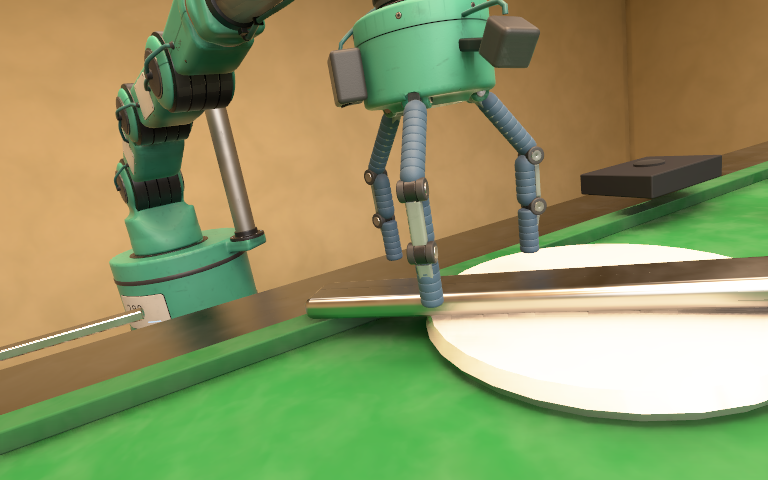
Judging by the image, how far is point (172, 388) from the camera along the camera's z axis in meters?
0.332

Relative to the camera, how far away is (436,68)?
0.279m

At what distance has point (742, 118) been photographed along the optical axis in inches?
143.24

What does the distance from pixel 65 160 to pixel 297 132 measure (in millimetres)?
1394

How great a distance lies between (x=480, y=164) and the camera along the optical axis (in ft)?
12.444

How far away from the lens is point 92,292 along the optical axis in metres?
2.671

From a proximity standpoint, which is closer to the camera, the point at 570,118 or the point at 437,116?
the point at 437,116

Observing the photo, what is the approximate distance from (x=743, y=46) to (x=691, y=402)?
4.617 meters

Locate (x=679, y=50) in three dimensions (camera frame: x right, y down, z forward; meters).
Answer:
(2.700, -1.732, 3.935)

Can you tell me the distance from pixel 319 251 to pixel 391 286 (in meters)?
2.938

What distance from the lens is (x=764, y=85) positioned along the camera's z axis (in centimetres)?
345.2

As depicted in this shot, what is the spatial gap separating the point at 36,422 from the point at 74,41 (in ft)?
9.589

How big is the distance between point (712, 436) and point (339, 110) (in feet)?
10.450

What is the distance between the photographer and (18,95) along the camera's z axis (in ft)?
7.815

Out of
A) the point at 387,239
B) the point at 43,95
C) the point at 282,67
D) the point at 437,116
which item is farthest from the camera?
the point at 437,116

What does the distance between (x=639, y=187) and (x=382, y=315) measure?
0.365m

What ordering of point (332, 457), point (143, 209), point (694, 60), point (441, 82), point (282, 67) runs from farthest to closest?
point (694, 60)
point (282, 67)
point (143, 209)
point (441, 82)
point (332, 457)

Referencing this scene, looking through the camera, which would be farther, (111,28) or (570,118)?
(570,118)

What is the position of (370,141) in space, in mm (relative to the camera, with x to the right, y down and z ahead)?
(-104, -759, 3316)

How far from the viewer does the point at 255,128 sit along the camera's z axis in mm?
2941

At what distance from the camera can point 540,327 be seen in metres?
0.295

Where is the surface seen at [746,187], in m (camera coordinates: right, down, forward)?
(0.535, -0.078, 0.636)

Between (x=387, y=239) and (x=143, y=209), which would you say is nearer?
(x=387, y=239)
